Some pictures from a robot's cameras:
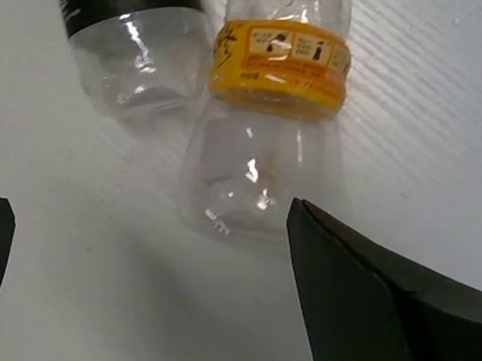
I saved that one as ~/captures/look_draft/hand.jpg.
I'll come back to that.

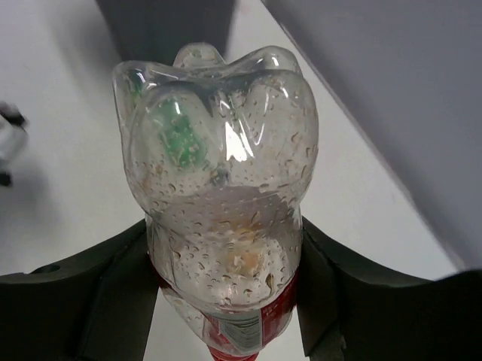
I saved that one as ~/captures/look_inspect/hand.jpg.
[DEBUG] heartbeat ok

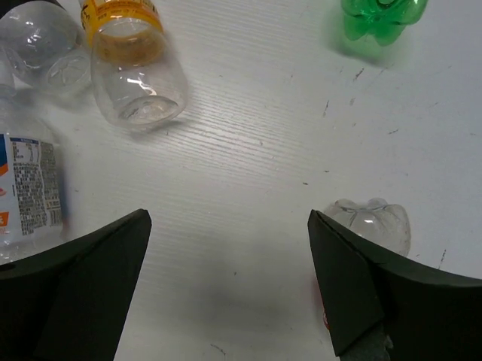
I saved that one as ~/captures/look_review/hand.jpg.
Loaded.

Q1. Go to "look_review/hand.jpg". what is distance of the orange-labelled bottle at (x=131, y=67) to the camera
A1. 23.1 cm.

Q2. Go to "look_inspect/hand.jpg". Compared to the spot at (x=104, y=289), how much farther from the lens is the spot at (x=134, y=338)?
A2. 2.3 cm.

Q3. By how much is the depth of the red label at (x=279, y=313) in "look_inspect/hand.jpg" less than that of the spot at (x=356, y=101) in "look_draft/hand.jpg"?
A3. 13.5 cm.

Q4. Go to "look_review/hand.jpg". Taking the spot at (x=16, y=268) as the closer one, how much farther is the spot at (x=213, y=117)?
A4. 17.9 cm.

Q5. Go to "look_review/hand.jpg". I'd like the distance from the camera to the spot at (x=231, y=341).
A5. 25.3 cm.

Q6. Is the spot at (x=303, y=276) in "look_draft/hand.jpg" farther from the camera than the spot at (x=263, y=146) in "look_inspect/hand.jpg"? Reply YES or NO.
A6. YES.

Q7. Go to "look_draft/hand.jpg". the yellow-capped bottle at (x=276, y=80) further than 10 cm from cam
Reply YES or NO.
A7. YES.

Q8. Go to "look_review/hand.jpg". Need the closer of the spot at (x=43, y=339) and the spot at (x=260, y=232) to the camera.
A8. The spot at (x=43, y=339).

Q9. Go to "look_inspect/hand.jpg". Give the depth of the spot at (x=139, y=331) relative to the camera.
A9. 10.8 cm.

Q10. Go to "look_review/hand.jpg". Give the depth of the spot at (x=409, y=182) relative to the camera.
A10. 26.2 cm.

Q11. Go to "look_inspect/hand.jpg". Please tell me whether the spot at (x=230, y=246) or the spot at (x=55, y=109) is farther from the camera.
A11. The spot at (x=55, y=109).

